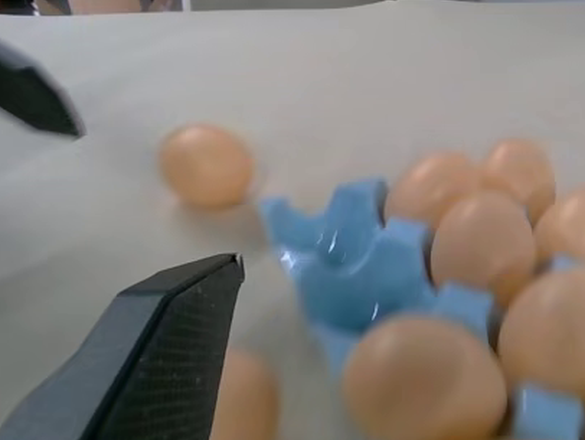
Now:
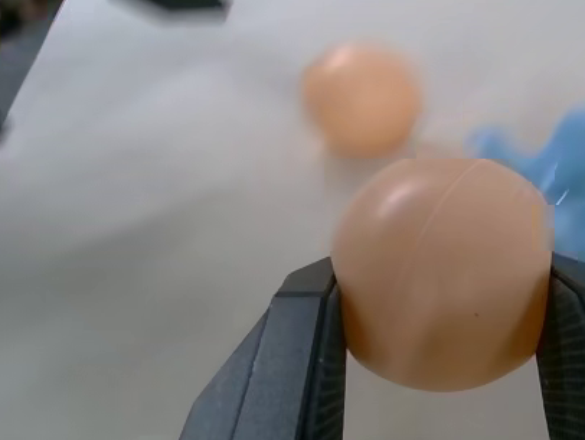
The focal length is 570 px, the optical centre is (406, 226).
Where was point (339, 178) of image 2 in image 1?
[182, 229]
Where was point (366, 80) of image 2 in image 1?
[202, 157]
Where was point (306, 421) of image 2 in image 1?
on the gripper
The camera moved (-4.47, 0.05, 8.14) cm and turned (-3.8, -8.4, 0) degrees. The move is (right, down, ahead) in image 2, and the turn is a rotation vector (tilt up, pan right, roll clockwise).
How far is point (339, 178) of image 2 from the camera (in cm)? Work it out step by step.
In image 1: (182, 229)
Lens distortion: small
Corrected for the turn = (182, 229) rotated by (3.8, 8.4, 0) degrees = (274, 192)
Disparity in x = 274 - 339 = -65 px
Pixels from centre = 274 - 406 = -132 px
Depth = (focal length * move right - pixels from centre * move ahead) / disparity = (570 * (-4.47) - (-132) * 8.14) / (-65) = (-2547.9 - (-1074.48)) / (-65) = -1473.42 / (-65) = 22.7 cm
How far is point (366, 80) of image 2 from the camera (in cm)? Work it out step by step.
In image 1: (202, 157)
Lens distortion: small
Corrected for the turn = (202, 157) rotated by (3.8, 8.4, 0) degrees = (291, 122)
Disparity in x = 291 - 366 = -75 px
Pixels from centre = 291 - 406 = -115 px
Depth = (focal length * move right - pixels from centre * move ahead) / disparity = (570 * (-4.47) - (-115) * 8.14) / (-75) = (-2547.9 - (-936.1)) / (-75) = -1611.8 / (-75) = 21.5 cm
